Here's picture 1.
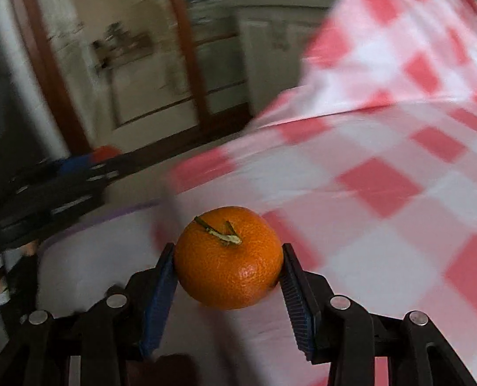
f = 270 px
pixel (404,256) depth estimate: 14.4 cm
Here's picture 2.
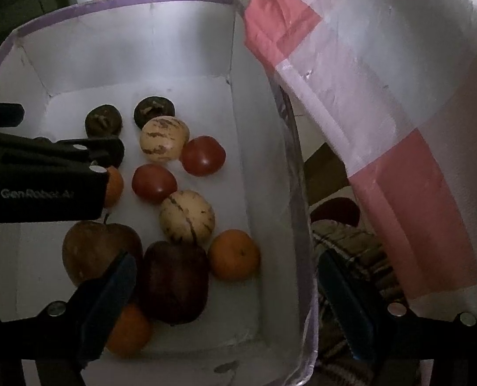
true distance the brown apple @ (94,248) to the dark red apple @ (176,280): 5.9 cm
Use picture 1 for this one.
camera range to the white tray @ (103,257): 38.9 cm
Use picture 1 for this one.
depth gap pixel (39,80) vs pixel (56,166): 76.2 cm
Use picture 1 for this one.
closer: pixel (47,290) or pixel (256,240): pixel (256,240)
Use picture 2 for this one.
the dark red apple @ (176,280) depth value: 17.0 cm
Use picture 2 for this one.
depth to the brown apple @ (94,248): 15.8 cm
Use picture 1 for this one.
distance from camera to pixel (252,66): 126.7 cm
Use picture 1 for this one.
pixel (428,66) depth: 26.9 cm
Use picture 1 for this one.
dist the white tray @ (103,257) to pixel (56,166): 23.1 cm
